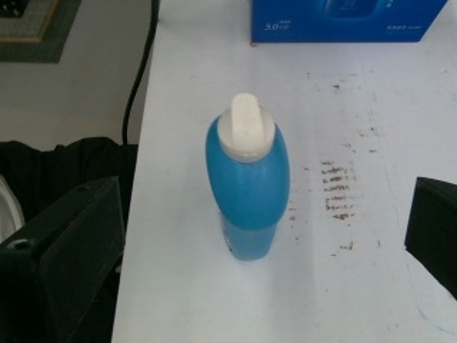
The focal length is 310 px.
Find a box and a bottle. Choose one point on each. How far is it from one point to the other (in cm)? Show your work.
Box: pixel (289, 20), depth ≈ 41.7 cm
Bottle: pixel (247, 156), depth ≈ 17.4 cm
Difference across the image ≈ 20.5 cm
Depth difference = 41.7 - 17.4 = 24.3 cm
Straight-line distance = √(difference across the image² + depth difference²) = √(20.5² + 24.3²) = 31.8 cm
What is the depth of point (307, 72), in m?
0.429
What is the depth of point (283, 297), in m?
0.312
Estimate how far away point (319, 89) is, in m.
0.417
